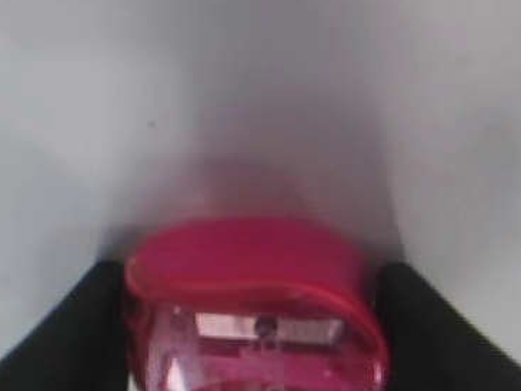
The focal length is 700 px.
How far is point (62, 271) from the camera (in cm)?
11.7
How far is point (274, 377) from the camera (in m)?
0.104
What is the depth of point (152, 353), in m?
0.104
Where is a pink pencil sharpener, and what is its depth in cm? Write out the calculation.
Pixel: (259, 353)
Edge pixels: (132, 364), (367, 305)
Apparent span = √((367 - 132)² + (364 - 305)²) = 242 px
Real span ≈ 3.6 cm
Depth = focal length · real span / apparent span = 700 · 3.6 / 242 = 10.4 cm
